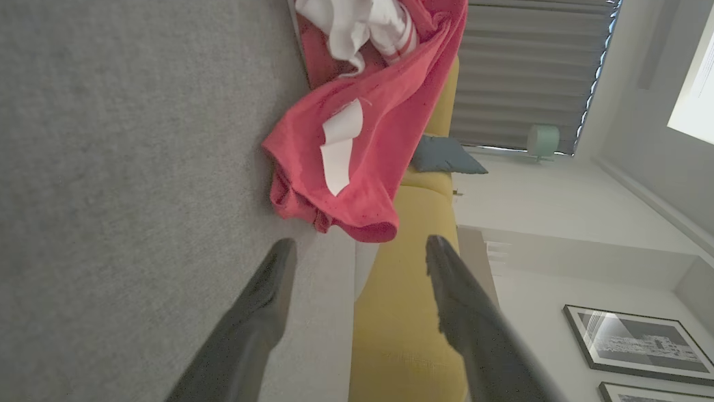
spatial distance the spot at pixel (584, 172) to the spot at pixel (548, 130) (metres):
0.6
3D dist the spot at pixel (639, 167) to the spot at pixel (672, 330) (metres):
1.8
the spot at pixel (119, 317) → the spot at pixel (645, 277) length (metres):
2.7
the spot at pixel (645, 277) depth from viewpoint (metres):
2.0
